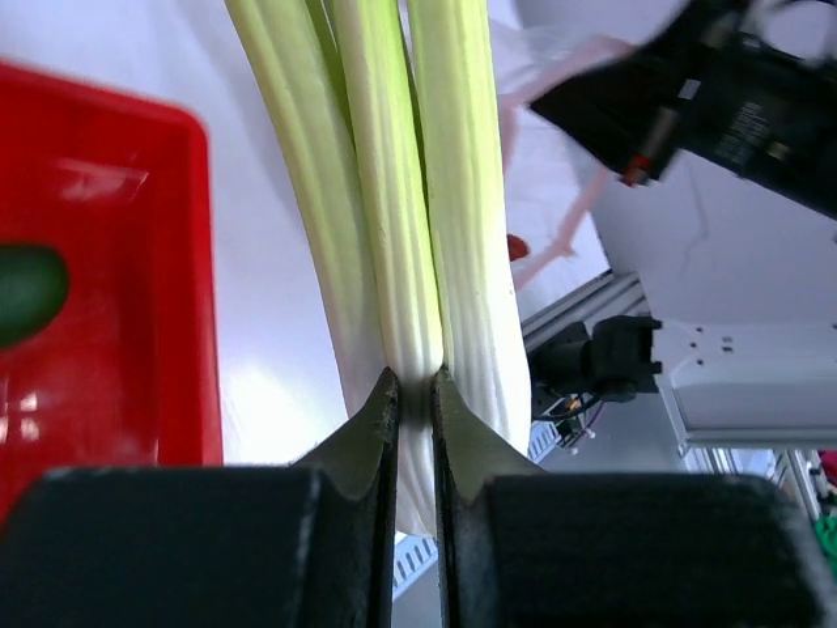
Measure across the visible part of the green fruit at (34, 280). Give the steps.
Real size ≈ 5.1 cm
Endpoints: (34, 245), (34, 334)
Apparent size = 334 − 245 = 89 px
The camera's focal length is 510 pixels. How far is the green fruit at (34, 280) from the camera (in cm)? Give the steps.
Distance = focal length × real size ÷ apparent size = 510 × 5.1 ÷ 89 = 29.2 cm
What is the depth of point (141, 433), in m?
0.34
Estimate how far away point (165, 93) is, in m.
0.41
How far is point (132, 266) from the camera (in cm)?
36.1
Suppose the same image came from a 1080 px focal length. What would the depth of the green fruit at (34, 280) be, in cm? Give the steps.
Distance = focal length × real size ÷ apparent size = 1080 × 5.1 ÷ 89 = 61.9 cm
